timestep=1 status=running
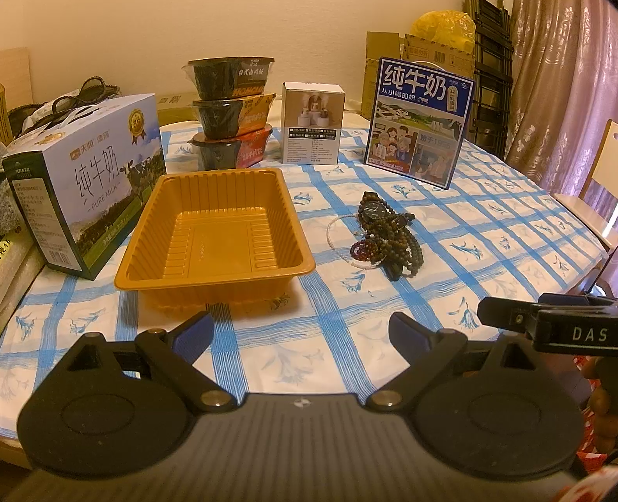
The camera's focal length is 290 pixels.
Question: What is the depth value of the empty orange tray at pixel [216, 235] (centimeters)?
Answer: 42.9 cm

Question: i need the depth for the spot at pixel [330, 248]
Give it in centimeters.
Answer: 42.8 cm

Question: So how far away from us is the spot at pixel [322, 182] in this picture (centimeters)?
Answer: 59.9 cm

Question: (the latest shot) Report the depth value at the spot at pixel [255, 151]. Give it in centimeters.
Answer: 63.7 cm

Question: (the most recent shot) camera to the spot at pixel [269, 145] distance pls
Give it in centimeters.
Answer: 76.1 cm

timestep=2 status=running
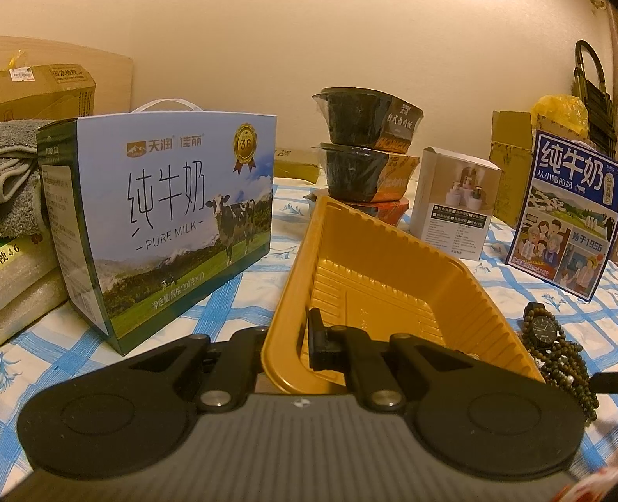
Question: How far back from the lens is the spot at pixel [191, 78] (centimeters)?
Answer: 105.6 cm

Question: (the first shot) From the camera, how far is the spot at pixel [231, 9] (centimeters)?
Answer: 93.2 cm

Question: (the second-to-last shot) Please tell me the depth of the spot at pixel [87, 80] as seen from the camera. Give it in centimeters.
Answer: 82.6 cm

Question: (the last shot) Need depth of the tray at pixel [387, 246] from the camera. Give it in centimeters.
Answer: 32.6 cm

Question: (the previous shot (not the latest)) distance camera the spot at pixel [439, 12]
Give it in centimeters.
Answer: 102.0 cm

